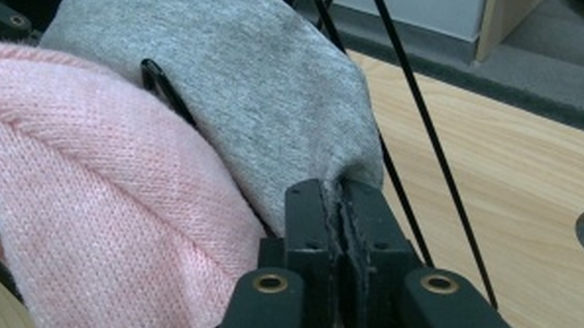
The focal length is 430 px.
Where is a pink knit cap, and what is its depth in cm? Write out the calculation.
Pixel: (54, 144)
Edge pixels: (4, 252), (173, 114)
Apparent size = sqrt((173 - 4)**2 + (252 - 114)**2) = 218 px
True size ~ 4.8 cm
Distance from the camera = focal length * true size / apparent size = 430 * 4.8 / 218 = 9.5 cm
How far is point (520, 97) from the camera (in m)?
1.236
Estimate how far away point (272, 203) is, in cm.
9.8
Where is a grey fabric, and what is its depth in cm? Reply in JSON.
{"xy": [213, 46], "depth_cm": 11.8}
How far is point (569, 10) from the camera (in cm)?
149.5
